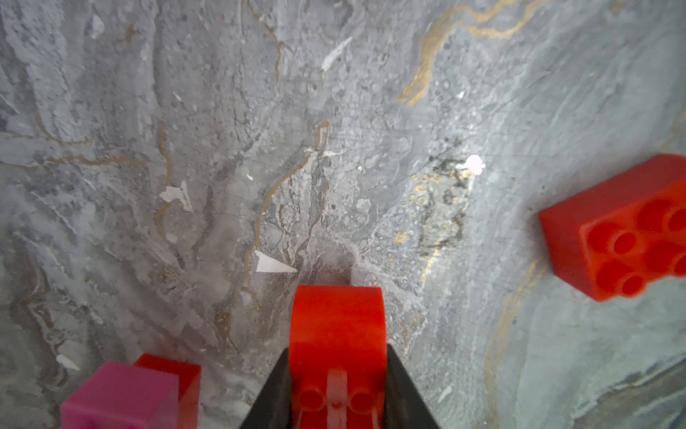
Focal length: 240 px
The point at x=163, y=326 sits 12 cm from the camera.
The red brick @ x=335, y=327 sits 8 cm from the camera.
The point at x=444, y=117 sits 9 cm from the camera.
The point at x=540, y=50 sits 8 cm from the camera.
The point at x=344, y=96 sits 9 cm from the camera.
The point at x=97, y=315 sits 12 cm from the camera.
